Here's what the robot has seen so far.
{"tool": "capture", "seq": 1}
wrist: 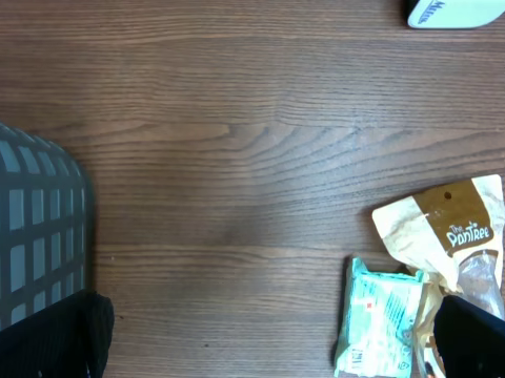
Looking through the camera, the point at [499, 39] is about 340 millimetres away.
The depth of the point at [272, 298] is 350 millimetres.
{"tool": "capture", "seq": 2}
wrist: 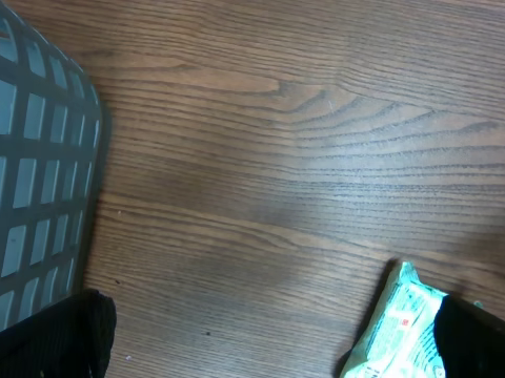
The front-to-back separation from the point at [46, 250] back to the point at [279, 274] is 78 millimetres.
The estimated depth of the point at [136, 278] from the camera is 303 millimetres.
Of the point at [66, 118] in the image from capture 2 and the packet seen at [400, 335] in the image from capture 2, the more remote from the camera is the packet seen at [400, 335] in the image from capture 2.
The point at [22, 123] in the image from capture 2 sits 173 millimetres from the camera.
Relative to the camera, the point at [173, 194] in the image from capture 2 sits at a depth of 299 millimetres.
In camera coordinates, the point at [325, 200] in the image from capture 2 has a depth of 289 millimetres.
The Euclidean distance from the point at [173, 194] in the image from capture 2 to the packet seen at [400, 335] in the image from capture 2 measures 218 millimetres.
